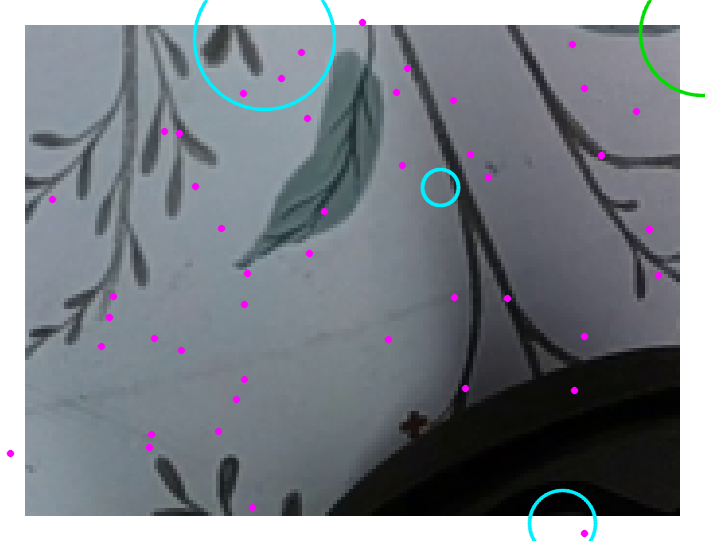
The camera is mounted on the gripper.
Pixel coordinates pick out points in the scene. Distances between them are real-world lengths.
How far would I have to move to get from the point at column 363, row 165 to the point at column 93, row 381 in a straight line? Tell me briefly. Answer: Around 41 mm, point to point.
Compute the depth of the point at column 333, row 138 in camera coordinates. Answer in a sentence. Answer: The camera is 84 mm from the point at column 333, row 138.
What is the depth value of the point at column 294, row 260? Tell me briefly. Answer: Looks like 86 mm.
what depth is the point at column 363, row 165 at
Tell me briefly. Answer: Roughly 86 mm.
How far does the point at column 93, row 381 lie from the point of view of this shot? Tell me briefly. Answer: Roughly 81 mm from the viewpoint.
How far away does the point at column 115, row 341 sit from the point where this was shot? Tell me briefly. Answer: It's 81 mm away.
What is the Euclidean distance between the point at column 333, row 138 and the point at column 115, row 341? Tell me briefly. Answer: Around 35 mm.
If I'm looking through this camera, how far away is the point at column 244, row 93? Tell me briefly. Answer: Maybe 78 mm.
